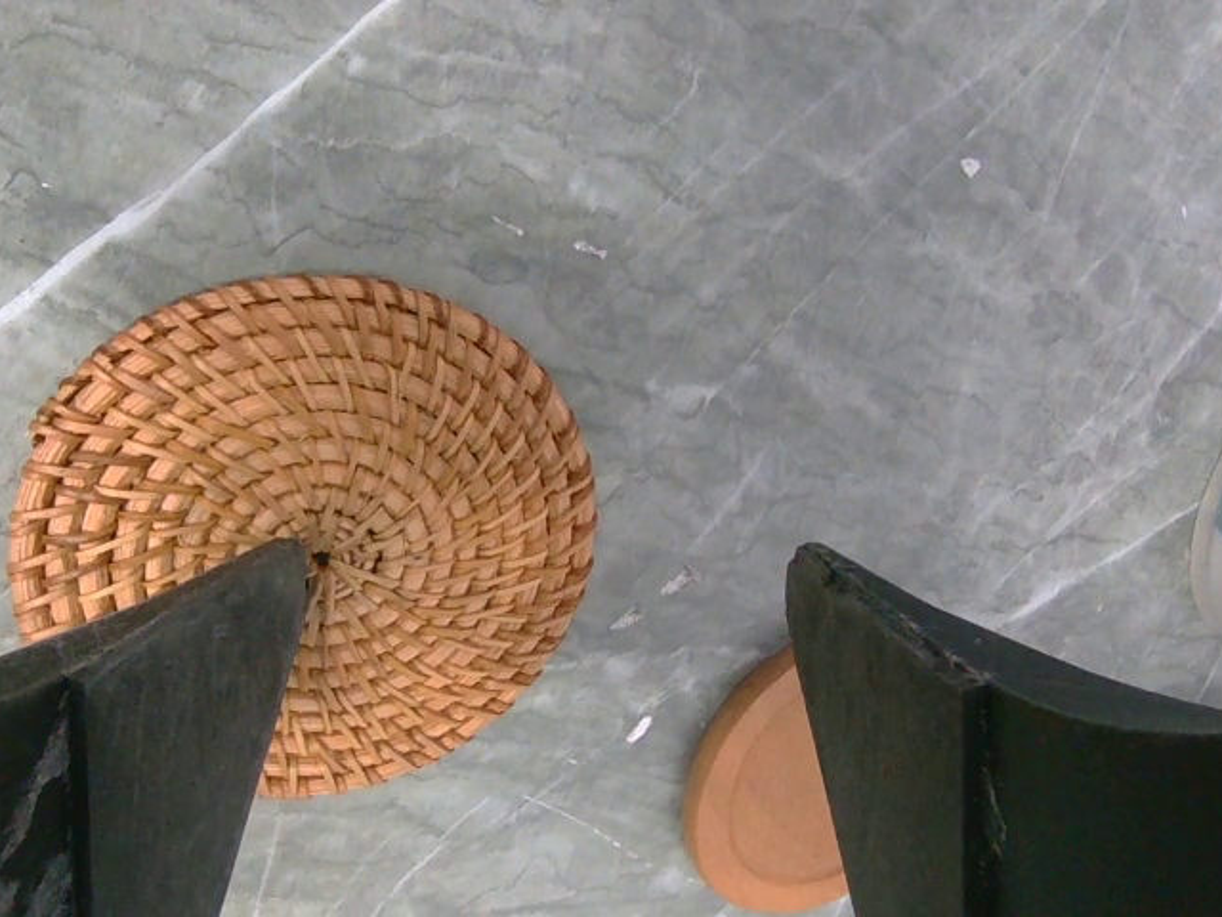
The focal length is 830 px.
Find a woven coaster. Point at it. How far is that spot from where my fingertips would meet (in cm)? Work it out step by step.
Where the fingertips would meet: at (544, 559), depth ~ 14.9 cm
Woven coaster: at (310, 409), depth ~ 14.8 cm
Forward = object depth - fingertip depth = 14.8 - 14.9 = -0.1 cm
Right of the fingertips ~ -4.2 cm
Down from the fingertips ~ -2.7 cm
Straight-line distance = sqrt(forward**2 + right**2 + down**2) = sqrt((-0.1)**2 + (-4.2)**2 + (-2.7)**2) = 5.0 cm
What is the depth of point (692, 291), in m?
0.173
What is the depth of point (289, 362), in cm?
14.4
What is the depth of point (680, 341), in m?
0.176
